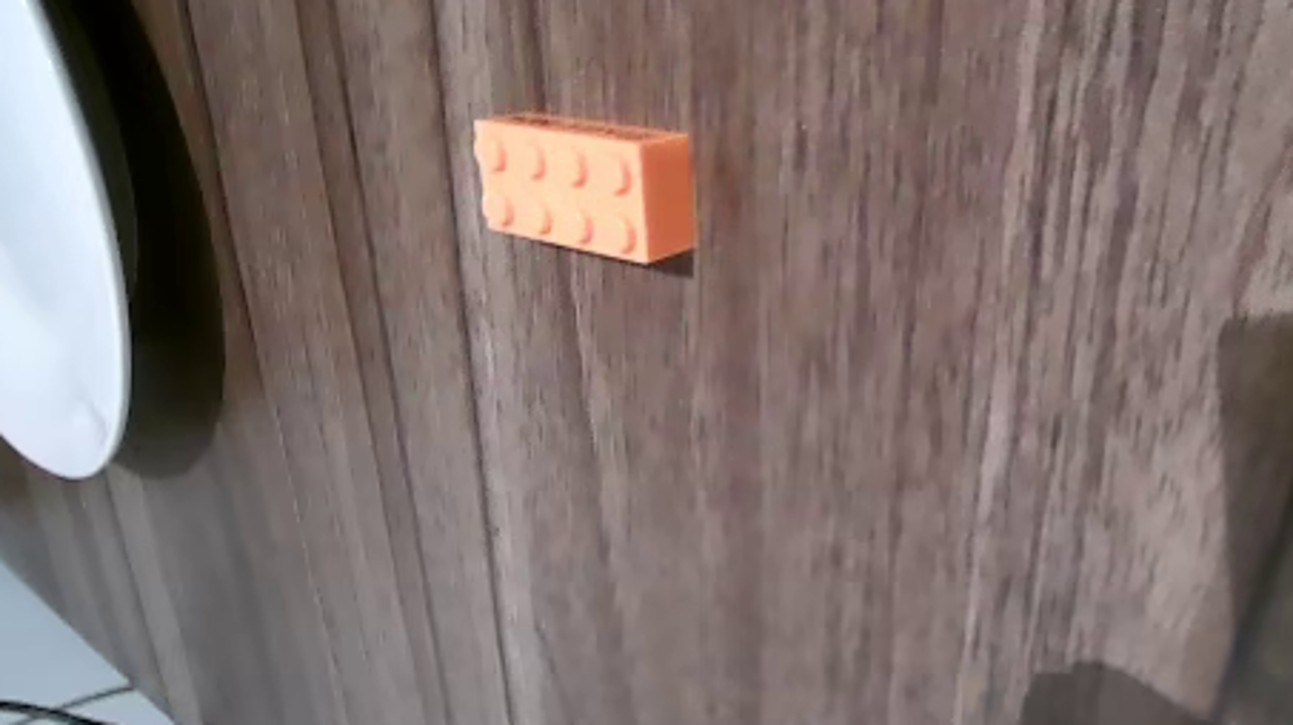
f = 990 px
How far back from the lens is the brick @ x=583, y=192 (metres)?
0.144 metres

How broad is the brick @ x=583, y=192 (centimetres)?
1.8 centimetres

